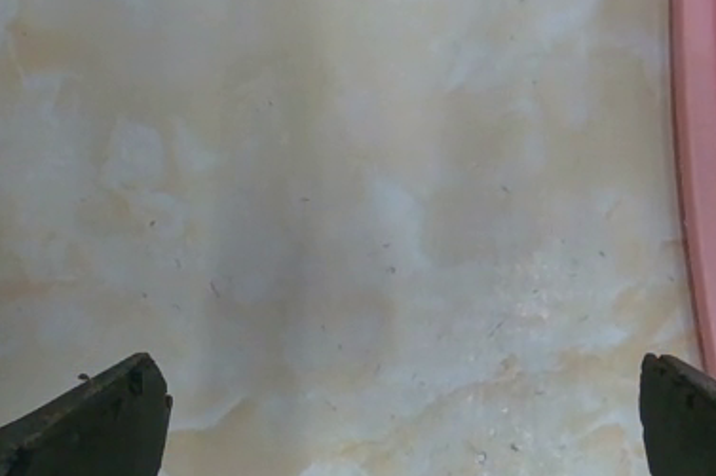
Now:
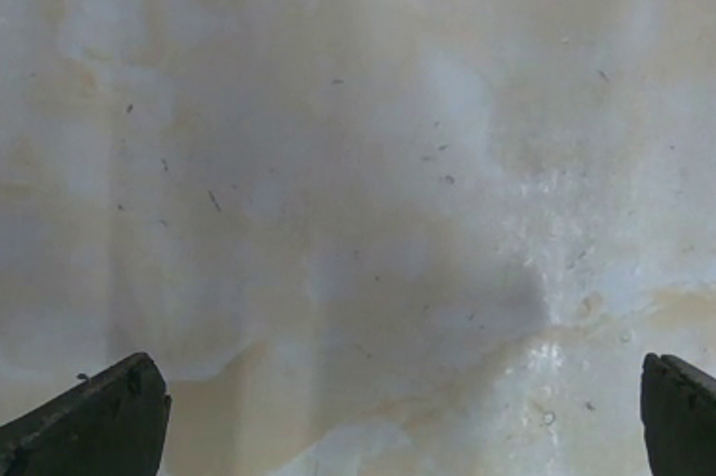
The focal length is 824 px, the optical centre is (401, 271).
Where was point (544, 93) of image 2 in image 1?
[461, 204]
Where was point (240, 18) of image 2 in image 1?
[233, 156]
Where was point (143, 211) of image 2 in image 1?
[161, 298]
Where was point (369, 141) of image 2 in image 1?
[330, 243]
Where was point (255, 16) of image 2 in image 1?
[244, 155]
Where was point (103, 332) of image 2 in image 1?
hidden
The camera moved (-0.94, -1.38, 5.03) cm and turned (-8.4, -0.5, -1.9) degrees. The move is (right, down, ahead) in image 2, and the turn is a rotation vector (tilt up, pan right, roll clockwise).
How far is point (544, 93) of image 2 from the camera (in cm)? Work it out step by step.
Same point in image 1: (461, 204)
Lens distortion: small
Corrected for the turn = (461, 204) rotated by (8.4, 0.5, 1.9) degrees = (474, 82)
Parallax in x = 474 - 544 = -70 px
Pixels from centre = 474 - 401 = 73 px
Depth = (focal length * move right - pixels from centre * move ahead) / parallax = (824 * (-0.94) - 73 * 5.03) / (-70) = (-774.56 - 367.19) / (-70) = -1141.75 / (-70) = 16.3 cm
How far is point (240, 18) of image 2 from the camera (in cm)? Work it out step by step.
Same point in image 1: (233, 156)
Lens distortion: small
Corrected for the turn = (233, 156) rotated by (8.4, 0.5, 1.9) degrees = (241, 24)
Parallax in y = 24 - 18 = 6 px, too small to triangulate
Estimated depth ~ 14.8 cm
